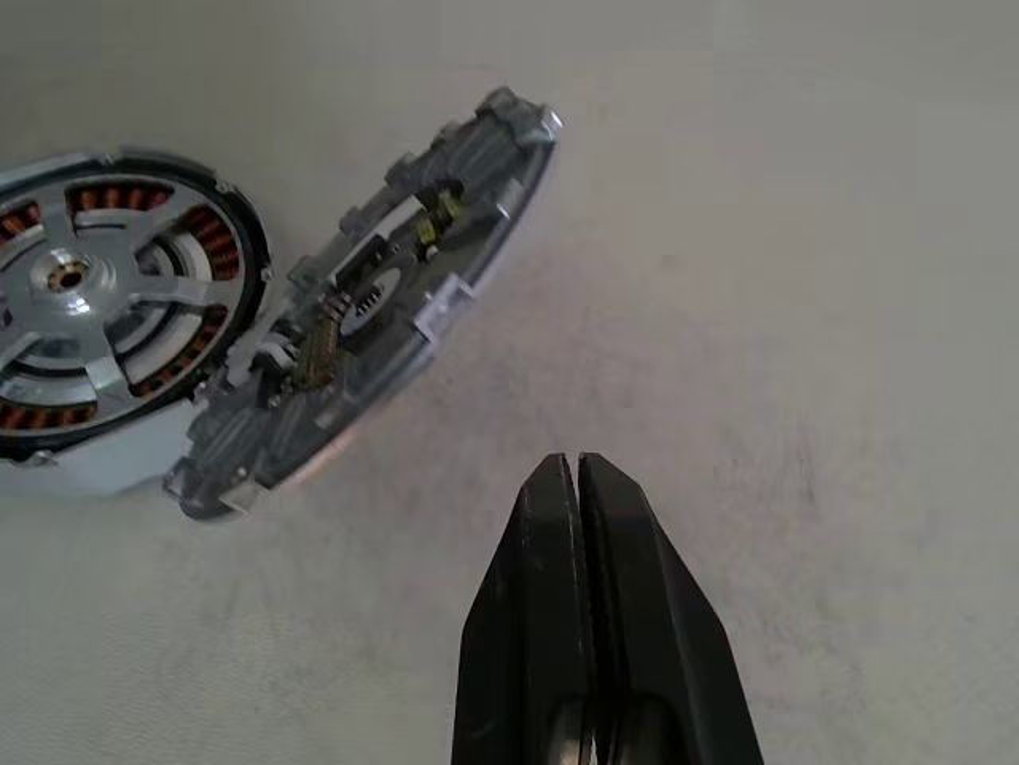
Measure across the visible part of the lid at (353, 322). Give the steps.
True span ≈ 10.7 cm
Edges: (180, 502), (555, 114)
Span in pixels = √((555 − 180)² + (502 − 114)²) = 540 px
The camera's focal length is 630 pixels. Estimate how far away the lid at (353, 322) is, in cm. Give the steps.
Distance = focal length × true span / span in pixels = 630 × 10.7 / 540 = 12.5 cm
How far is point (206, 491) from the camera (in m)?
0.121
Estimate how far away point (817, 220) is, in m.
0.216
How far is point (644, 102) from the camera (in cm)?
24.1
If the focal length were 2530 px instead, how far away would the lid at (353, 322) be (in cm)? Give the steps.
Distance = focal length × true span / span in pixels = 2530 × 10.7 / 540 = 50.1 cm
